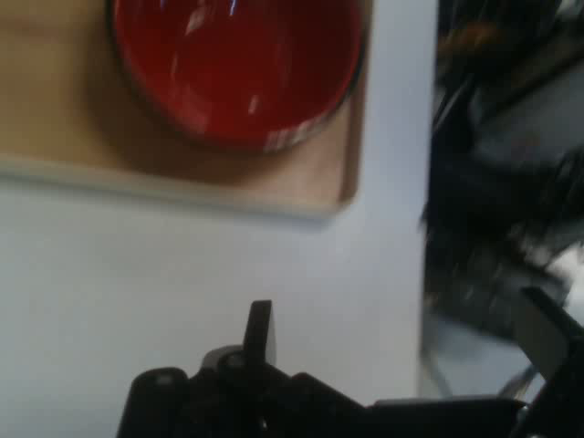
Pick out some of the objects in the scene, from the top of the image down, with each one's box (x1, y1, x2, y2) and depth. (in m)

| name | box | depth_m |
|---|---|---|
| red bowl | [110, 0, 362, 151] | 0.378 |
| wooden tray | [0, 0, 367, 215] | 0.354 |

